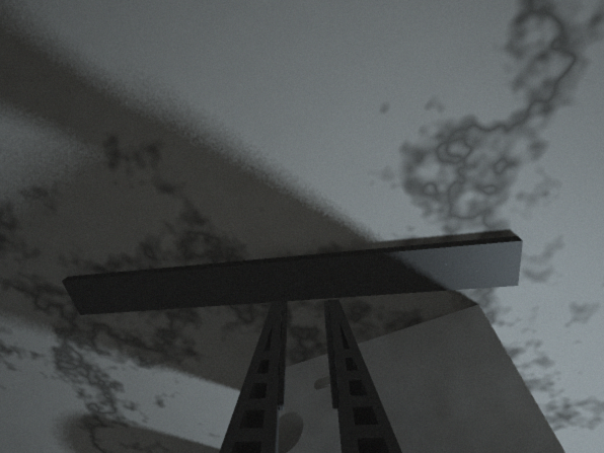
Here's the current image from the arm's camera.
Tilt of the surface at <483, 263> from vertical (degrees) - 90 deg
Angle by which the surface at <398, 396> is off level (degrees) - 90 deg
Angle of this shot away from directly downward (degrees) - 27 deg
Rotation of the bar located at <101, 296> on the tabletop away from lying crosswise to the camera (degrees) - 10 deg
